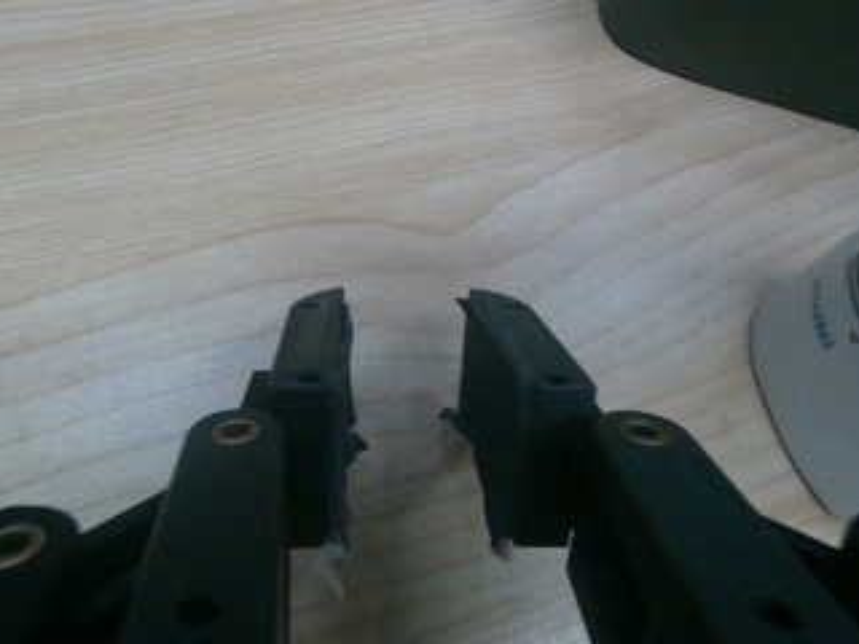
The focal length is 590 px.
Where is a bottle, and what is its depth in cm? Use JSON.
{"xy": [836, 328], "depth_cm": 10.0}
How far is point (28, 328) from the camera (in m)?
0.12
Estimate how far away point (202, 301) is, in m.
0.12
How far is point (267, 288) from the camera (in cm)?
12.4
